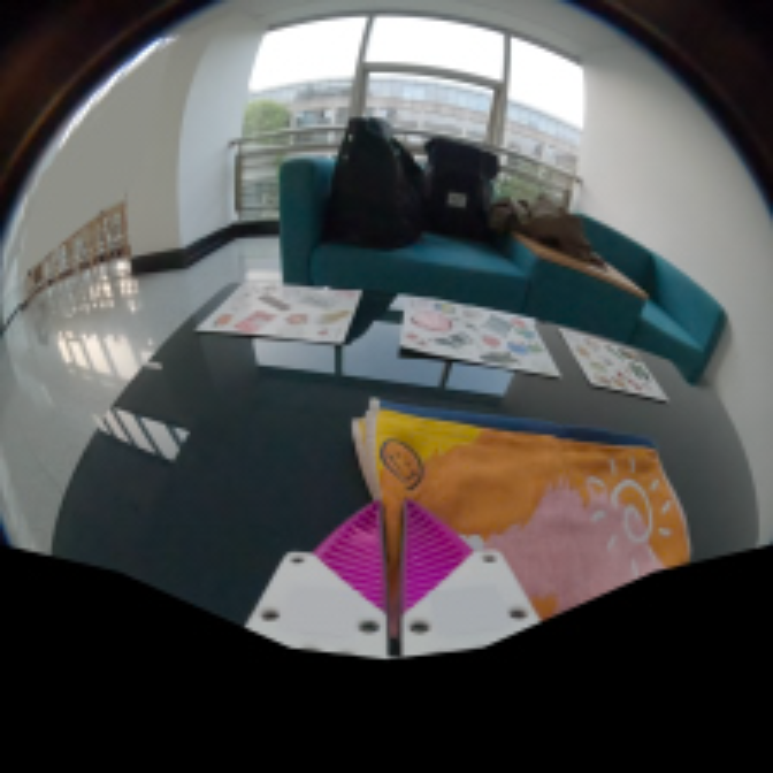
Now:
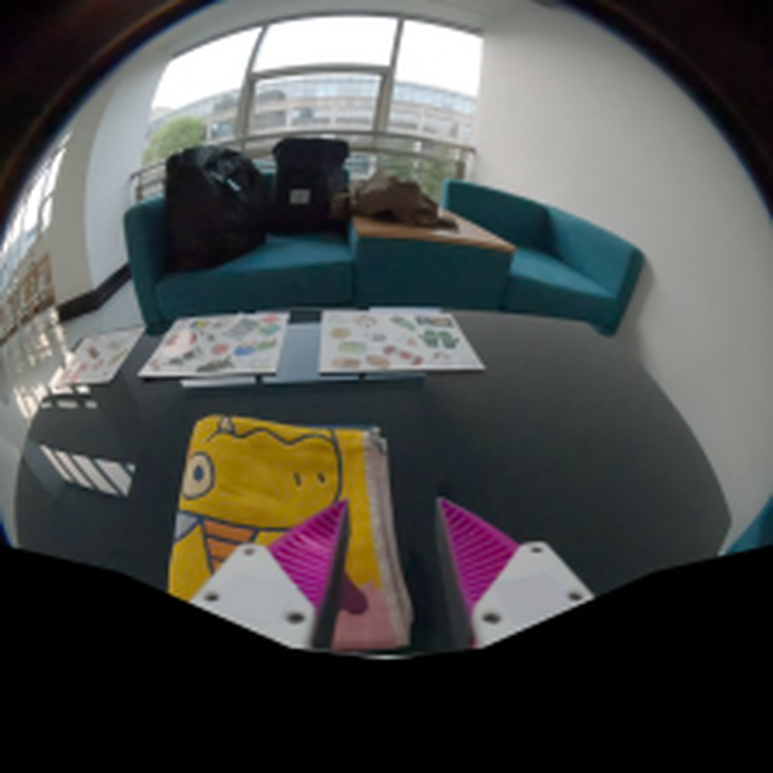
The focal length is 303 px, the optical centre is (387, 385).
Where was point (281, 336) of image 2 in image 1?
[540, 342]
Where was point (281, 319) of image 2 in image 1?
[528, 324]
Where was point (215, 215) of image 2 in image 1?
[395, 197]
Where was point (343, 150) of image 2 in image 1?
[494, 163]
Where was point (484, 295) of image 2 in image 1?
[620, 332]
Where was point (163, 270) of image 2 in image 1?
[320, 239]
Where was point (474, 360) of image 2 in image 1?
[662, 393]
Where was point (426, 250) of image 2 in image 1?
[588, 283]
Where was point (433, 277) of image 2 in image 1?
[588, 308]
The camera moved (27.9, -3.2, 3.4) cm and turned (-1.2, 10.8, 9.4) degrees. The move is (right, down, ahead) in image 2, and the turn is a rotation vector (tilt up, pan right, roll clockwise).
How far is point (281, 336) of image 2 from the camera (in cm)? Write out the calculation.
Match in image 1: (540, 342)
Lens distortion: too large to triangulate
Depth by eye: about 39.7 cm
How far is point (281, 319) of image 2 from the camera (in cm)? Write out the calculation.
Match in image 1: (528, 324)
Lens distortion: too large to triangulate
Depth by eye: about 43.0 cm
